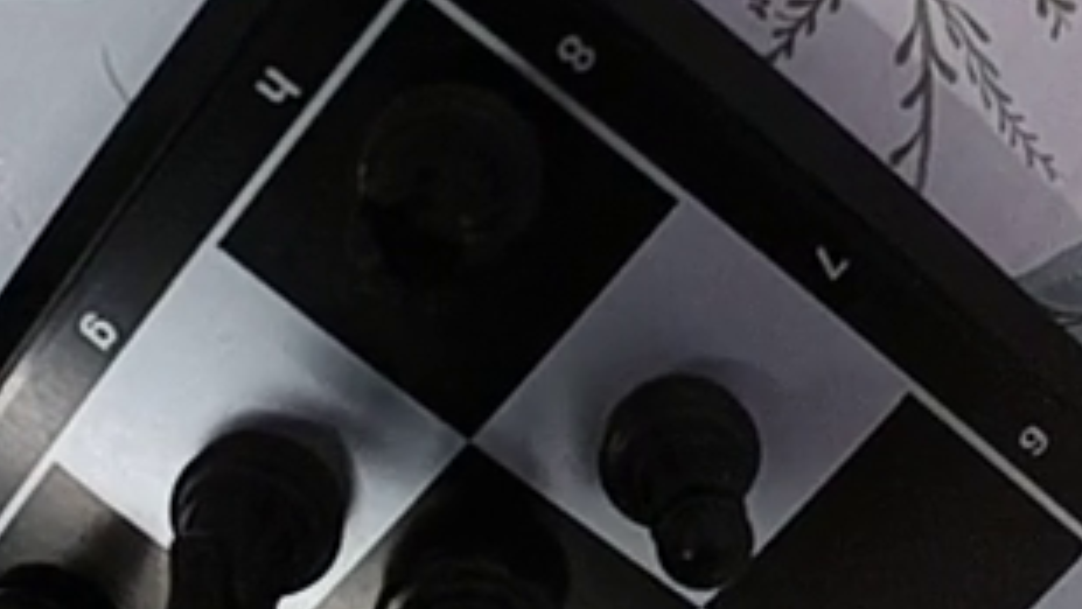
- Would you mind estimating how wide the black pawn at (684, 439) is? Roughly is fine.
- 14 mm
